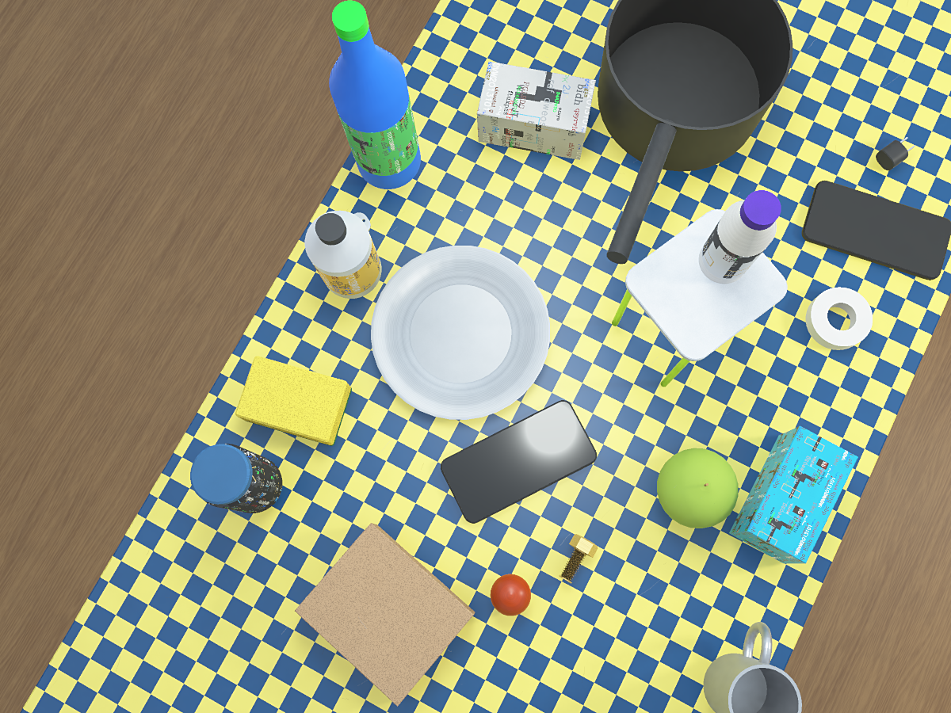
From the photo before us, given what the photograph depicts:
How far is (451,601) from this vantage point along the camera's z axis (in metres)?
0.958

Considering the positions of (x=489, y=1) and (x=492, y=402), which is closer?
(x=492, y=402)

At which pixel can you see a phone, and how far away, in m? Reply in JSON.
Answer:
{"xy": [877, 230], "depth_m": 1.075}

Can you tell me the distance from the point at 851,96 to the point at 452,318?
1.784 ft

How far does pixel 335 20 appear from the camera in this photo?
0.823 metres

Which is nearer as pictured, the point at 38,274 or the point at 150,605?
the point at 150,605

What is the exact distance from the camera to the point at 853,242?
1.072m

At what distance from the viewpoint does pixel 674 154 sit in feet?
3.472

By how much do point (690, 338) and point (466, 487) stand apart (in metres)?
0.300

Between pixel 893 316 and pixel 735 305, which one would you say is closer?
pixel 735 305

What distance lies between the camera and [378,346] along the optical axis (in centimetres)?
105.4

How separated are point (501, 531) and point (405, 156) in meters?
0.425

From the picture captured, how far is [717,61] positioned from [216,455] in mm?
734

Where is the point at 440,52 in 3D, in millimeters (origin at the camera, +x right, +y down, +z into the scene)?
(-43, -369, 1145)

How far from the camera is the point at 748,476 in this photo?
1.028m

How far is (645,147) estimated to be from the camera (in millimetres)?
1070

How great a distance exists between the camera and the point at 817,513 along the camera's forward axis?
3.091ft

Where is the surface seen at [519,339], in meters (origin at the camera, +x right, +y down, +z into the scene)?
(0.049, -0.019, 1.059)
